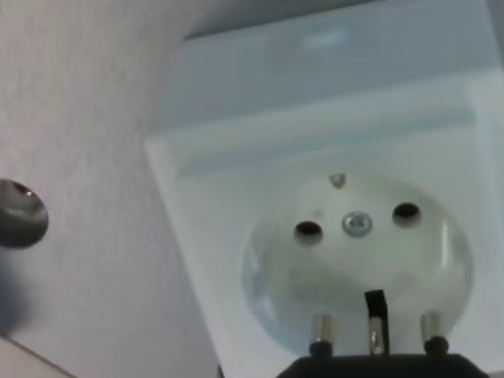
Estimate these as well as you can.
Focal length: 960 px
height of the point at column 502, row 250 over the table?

4.6 centimetres.

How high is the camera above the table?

18.6 centimetres.

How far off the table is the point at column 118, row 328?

0.0 centimetres.

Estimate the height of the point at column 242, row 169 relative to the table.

4.7 centimetres.

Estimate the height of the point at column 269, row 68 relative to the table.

2.4 centimetres.

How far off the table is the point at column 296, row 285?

3.6 centimetres.

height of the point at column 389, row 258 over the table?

3.2 centimetres.

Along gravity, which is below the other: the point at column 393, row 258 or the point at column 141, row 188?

The point at column 141, row 188.

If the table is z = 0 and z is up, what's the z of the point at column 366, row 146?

4.7 centimetres.

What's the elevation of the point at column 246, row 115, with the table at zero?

4.2 centimetres.

